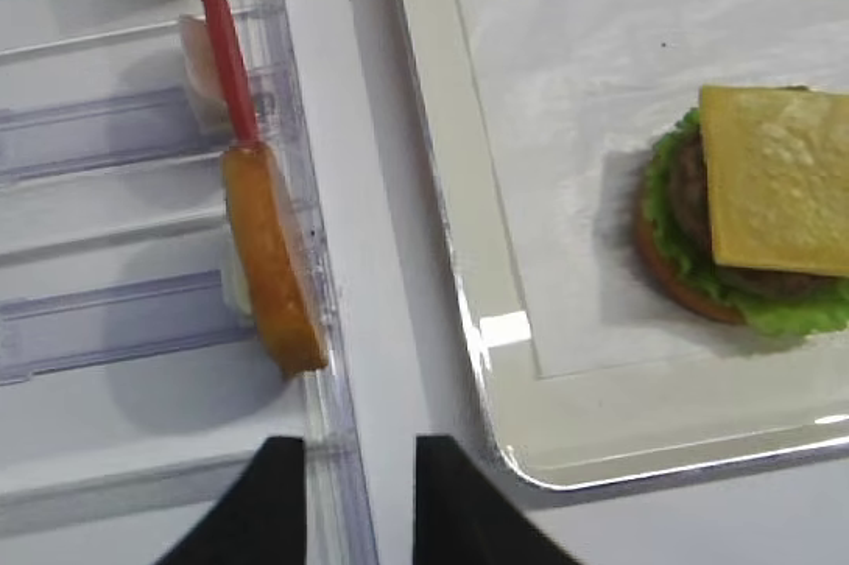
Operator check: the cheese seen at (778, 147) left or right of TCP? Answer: Right.
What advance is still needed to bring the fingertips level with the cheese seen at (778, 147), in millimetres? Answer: 217 millimetres.
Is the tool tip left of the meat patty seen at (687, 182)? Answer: Yes.
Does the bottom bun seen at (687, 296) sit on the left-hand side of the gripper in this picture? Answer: No.
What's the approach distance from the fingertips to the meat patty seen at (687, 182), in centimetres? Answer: 21.4 centimetres.
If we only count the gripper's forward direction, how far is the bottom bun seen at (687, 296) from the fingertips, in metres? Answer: 0.214 metres.
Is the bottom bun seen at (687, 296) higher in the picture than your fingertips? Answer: Yes.
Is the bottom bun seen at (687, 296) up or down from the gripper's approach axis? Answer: Down.
